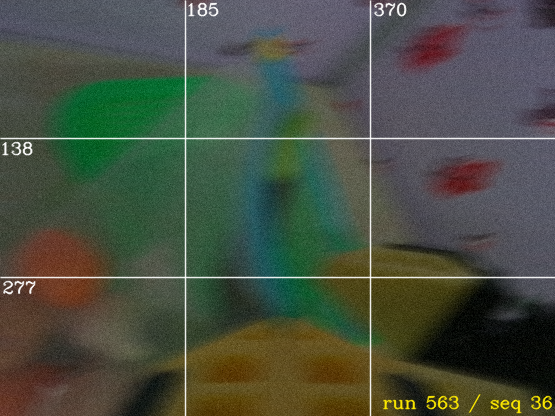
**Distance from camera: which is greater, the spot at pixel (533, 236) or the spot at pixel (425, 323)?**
spot at pixel (533, 236)

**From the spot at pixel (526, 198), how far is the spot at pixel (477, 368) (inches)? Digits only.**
24.5

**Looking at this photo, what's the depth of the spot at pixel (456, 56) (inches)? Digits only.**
26.5

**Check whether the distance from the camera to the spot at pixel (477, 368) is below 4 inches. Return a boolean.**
false

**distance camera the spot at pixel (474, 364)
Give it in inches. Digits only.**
5.9

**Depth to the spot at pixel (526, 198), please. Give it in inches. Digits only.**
24.9

